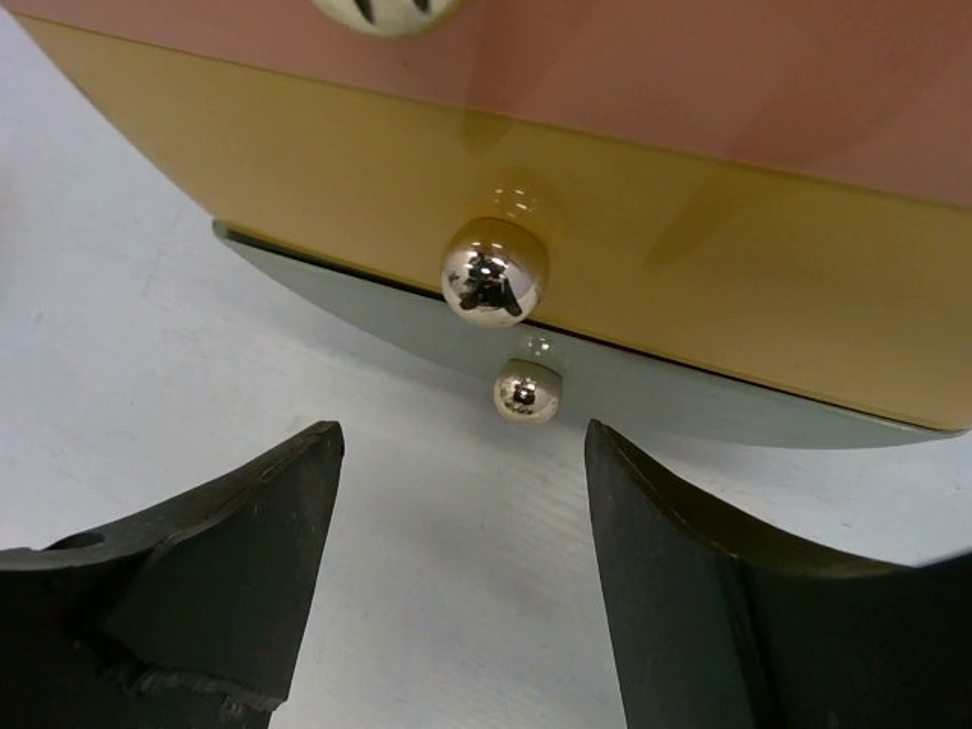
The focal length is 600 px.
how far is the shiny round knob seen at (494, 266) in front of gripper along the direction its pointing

about 6 millimeters

